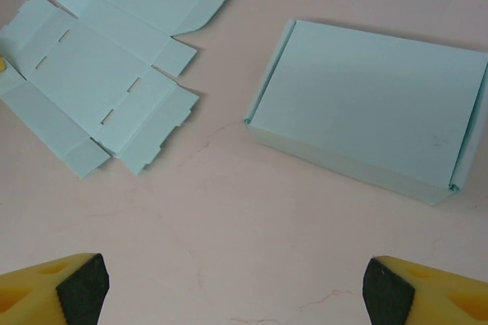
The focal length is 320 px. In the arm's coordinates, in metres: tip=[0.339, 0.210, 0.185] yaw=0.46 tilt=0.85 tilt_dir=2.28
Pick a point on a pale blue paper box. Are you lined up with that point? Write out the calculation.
Pale blue paper box: pixel (388, 112)
Spot straight below the gripper: (291, 271)
Offset right in the picture: about 0.077 m
Offset up in the picture: about 0.106 m
Picture right, in the arm's axes = (cos(yaw), sin(yaw)) = (cos(0.46), sin(0.46)) = (0.896, 0.444)
Picture up, in the arm's axes = (-sin(yaw), cos(yaw)) = (-0.444, 0.896)
Move = offset right * picture right + offset up * picture up = 0.077 * (0.896, 0.444) + 0.106 * (-0.444, 0.896) = (0.022, 0.129) m
Goal = tip + move = (0.339, 0.210) + (0.022, 0.129) = (0.361, 0.339) m
Distance to move = sqrt(0.022^2 + 0.129^2) = 0.131 m
Lined up (within 0.02 m)? 0.131 >= 0.02, so no
